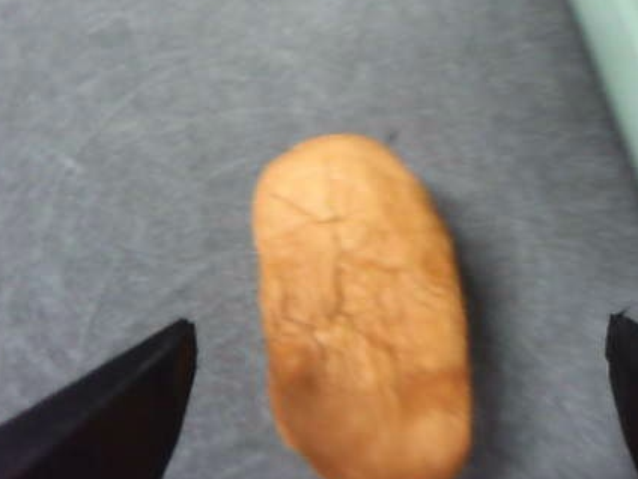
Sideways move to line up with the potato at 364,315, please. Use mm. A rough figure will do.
left by 10 mm
